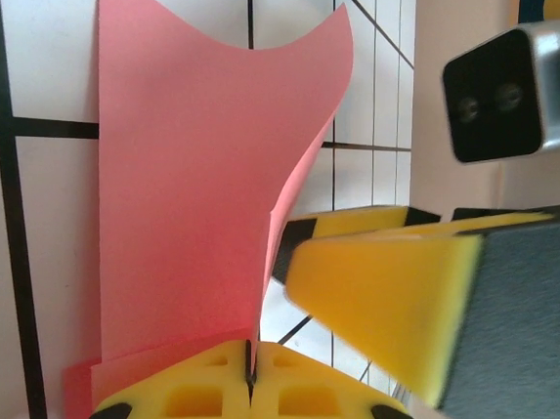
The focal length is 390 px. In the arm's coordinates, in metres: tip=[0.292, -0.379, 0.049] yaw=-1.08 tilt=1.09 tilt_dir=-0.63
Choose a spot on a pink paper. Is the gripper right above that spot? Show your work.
Pink paper: at (213, 125)
Going straight down, the gripper lands at: (251, 360)
Gap right in the image ≈ 0.023 m (measured in the arm's xy plane; from this camera angle, the point appears left of the landing spot)
Gap up in the image ≈ 0.062 m
Image right, in the arm's axes = (cos(yaw), sin(yaw)) = (cos(-1.08), sin(-1.08)) = (0.471, -0.882)
Image up, in the arm's axes = (-sin(yaw), cos(yaw)) = (0.882, 0.471)
Move = gap right × image right + gap up × image up = 0.023 × (0.471, -0.882) + 0.062 × (0.882, 0.471) = (0.066, 0.009) m
New position = tip + move = (0.292, -0.379) + (0.066, 0.009) = (0.358, -0.370) m
Distance to move = √(0.066² + 0.009²) = 0.067 m
Lined up (within 0.02 m)? 0.067 ≥ 0.02, so no
